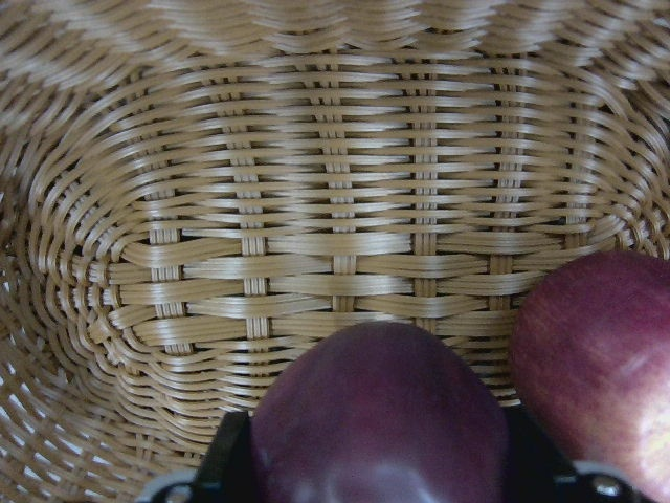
What's the depth of pixel (61, 281) in this frame?
(A) 0.183 m (B) 0.389 m
A

Estimate the camera's range to pixel (364, 136).
(A) 0.267 m (B) 0.174 m
B

the depth at pixel (273, 141)?
(A) 0.088 m (B) 0.023 m (C) 0.171 m (D) 0.046 m
C

What depth does the camera see pixel (466, 48) at?
(A) 0.105 m (B) 0.420 m (C) 0.265 m (D) 0.167 m
D

Between pixel (407, 483) and pixel (71, 291), how much farther out is the latter?
(A) 0.103 m (B) 0.066 m
B

Please tell me the depth of pixel (329, 330) as seen from the camera.
(A) 0.023 m (B) 0.095 m (C) 0.047 m (D) 0.193 m
D

distance pixel (273, 141) and pixel (71, 291)
(A) 0.204 m (B) 0.097 m
B

Estimate, in the real 3D scene, the distance from pixel (329, 330) to pixel (466, 48).
(A) 0.059 m (B) 0.115 m
B

